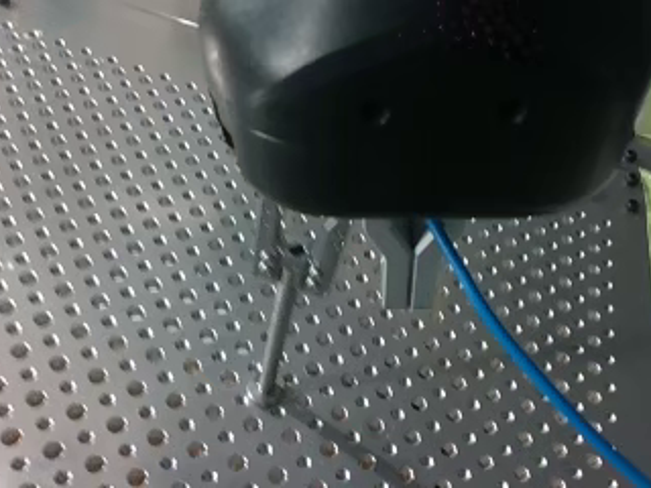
1. How far back from the lens is the spot at pixel 538,326? In centimeters, please. Spell it out.
thirty-eight centimetres
2. Need the closer of the spot at pixel 572,238 and the spot at pixel 232,320 to the camera.
the spot at pixel 232,320
3. The spot at pixel 112,299 and the spot at pixel 66,98: which one is nearer to the camera?
the spot at pixel 112,299
4. The spot at pixel 572,238 is how far from the spot at pixel 538,326? In centimeters, please. Spell it out.
nine centimetres
5. Depth check: is the spot at pixel 226,407 in front of the spot at pixel 159,155 from the camera's point of view? Reply YES or NO.
YES
6. Let me check the distance from the spot at pixel 66,98 to the spot at pixel 226,407. In centimeters, please. Spell it out.
twenty-five centimetres
7. Please estimate how far the spot at pixel 112,299 lies from the spot at pixel 159,155. In centimeters, please. Spell it out.
eleven centimetres
